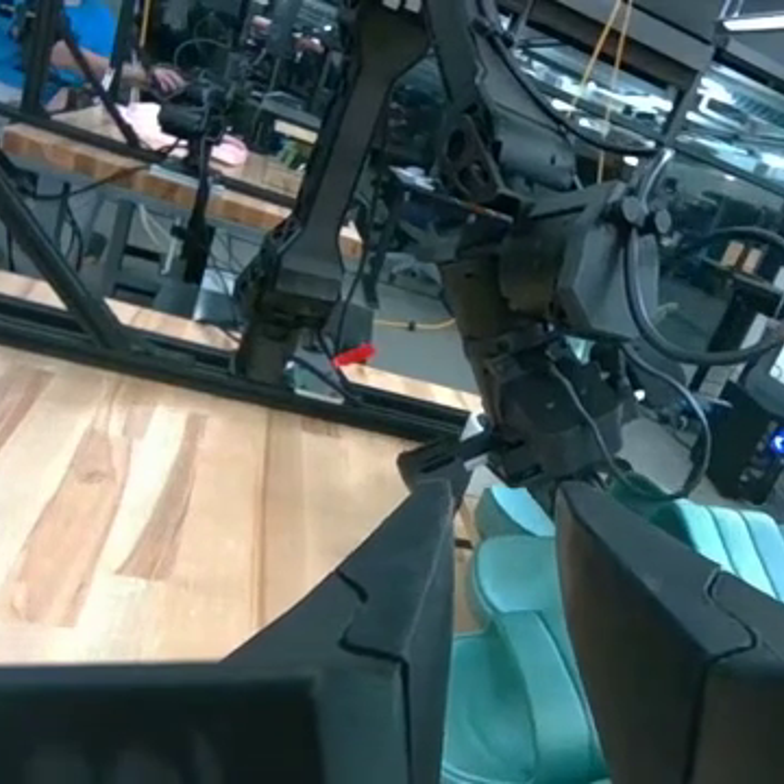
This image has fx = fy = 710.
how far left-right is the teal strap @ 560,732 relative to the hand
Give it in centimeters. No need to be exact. right 3
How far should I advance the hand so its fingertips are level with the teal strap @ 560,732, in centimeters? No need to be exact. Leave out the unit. 13
